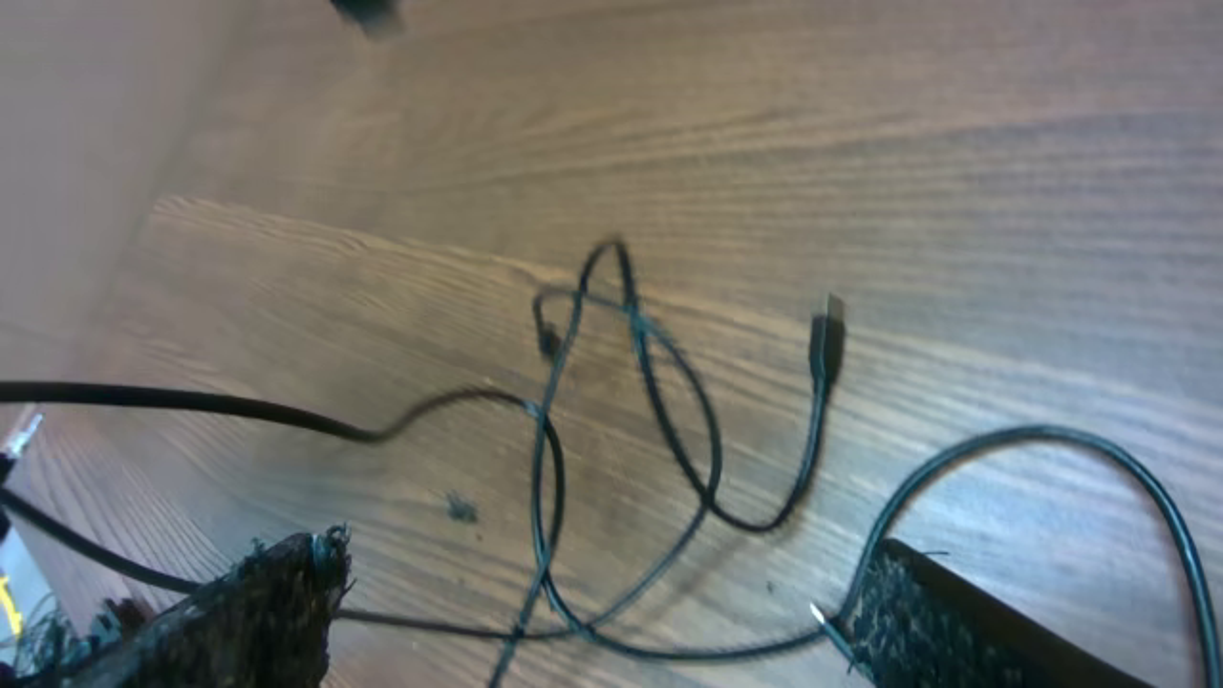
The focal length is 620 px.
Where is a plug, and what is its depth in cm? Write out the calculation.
Location: (826, 354)
Edges: (822, 380), (833, 295)
Size in the image = √((833 - 822)² + (380 - 295)²) = 86 px
Real size ≈ 4.3 cm
Depth = focal length × real size / size in the image = 620 × 4.3 / 86 = 31.0 cm
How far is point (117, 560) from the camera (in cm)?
56.9
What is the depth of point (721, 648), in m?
0.275
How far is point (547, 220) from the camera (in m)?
0.425
